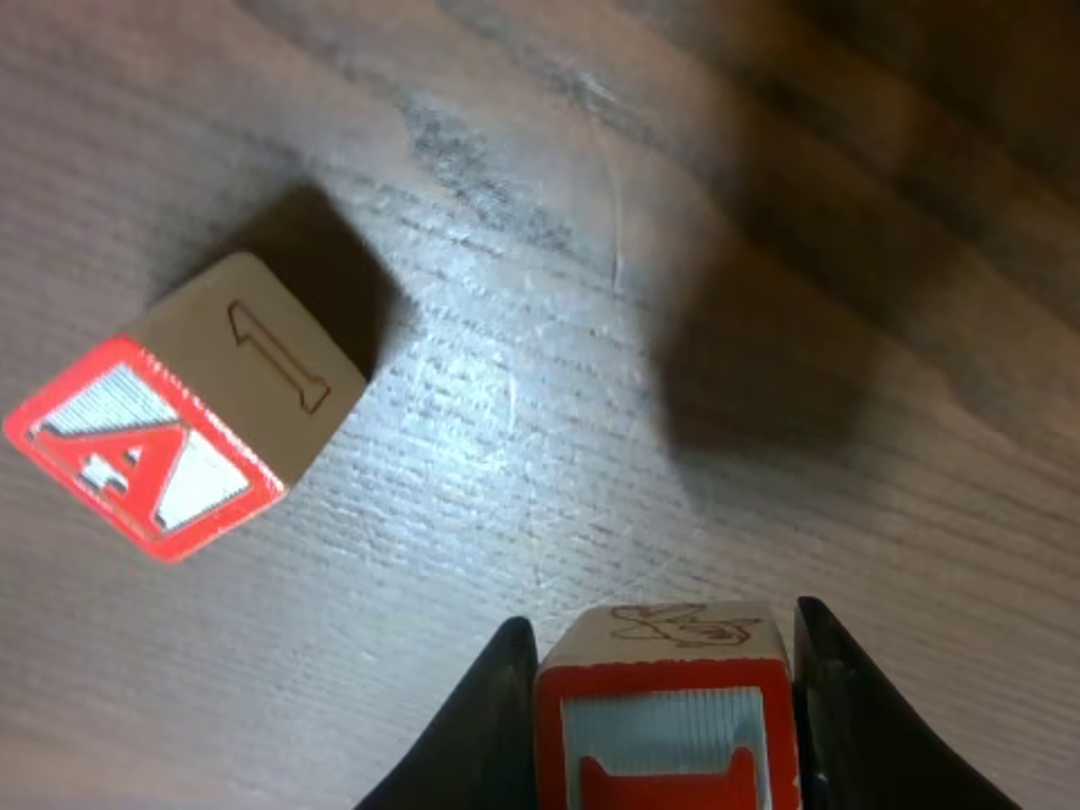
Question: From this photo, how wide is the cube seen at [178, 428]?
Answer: Approximately 29 mm.

